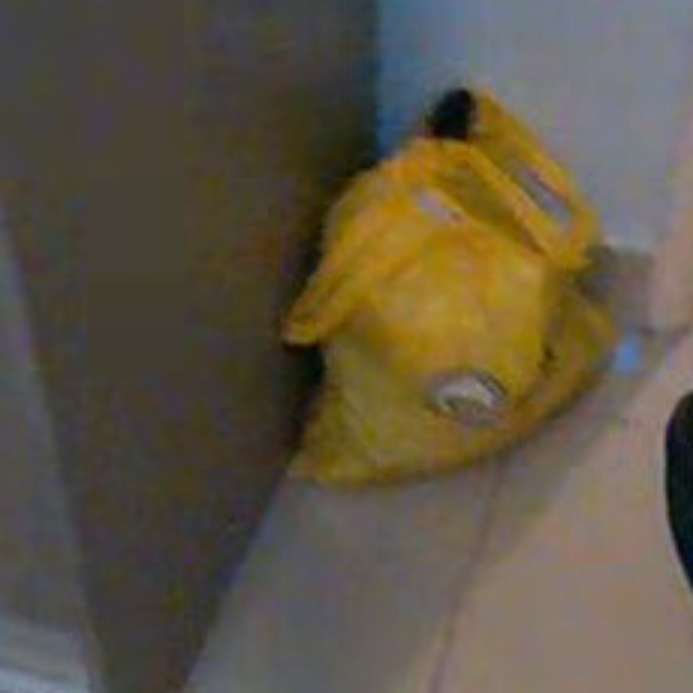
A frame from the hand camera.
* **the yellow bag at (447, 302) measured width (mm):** 277
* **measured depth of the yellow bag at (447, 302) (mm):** 907
